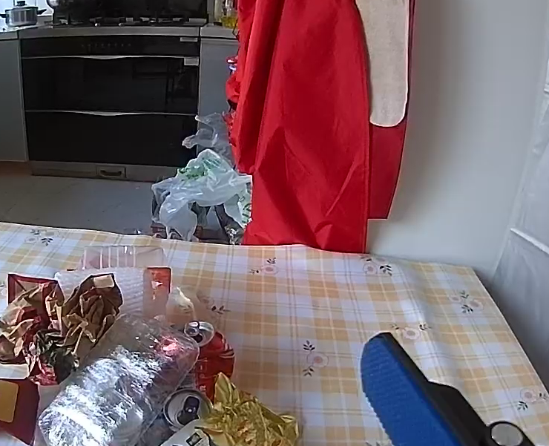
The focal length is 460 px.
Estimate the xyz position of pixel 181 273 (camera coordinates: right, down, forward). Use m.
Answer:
(-0.153, 0.084, 0.747)

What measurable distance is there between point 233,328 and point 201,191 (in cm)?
85.5

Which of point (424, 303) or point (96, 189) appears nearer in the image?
point (424, 303)

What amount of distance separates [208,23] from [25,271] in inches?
69.01

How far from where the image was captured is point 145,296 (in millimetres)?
528

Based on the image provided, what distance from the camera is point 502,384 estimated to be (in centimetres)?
58.1

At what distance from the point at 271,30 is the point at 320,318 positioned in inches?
17.85

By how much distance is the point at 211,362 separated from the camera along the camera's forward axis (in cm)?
49.6

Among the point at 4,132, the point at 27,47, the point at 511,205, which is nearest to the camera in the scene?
the point at 511,205

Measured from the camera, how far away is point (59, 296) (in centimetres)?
46.5

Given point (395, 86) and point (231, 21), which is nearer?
point (395, 86)

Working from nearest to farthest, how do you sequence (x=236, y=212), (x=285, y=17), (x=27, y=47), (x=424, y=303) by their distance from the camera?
(x=285, y=17), (x=424, y=303), (x=236, y=212), (x=27, y=47)

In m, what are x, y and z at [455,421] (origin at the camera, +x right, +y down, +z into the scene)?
(0.040, 0.041, 0.084)

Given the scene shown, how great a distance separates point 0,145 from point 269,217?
75.35 inches

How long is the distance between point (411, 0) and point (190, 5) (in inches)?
78.02

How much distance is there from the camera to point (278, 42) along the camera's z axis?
2.260 ft

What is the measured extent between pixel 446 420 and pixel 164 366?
0.38m

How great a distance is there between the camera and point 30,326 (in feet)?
1.46

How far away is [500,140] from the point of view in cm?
77.7

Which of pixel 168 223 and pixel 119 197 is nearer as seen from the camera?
pixel 168 223

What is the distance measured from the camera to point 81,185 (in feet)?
6.92

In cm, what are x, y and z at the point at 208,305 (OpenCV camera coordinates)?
(-9.7, 12.5, 68.1)

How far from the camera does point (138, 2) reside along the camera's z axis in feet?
7.28
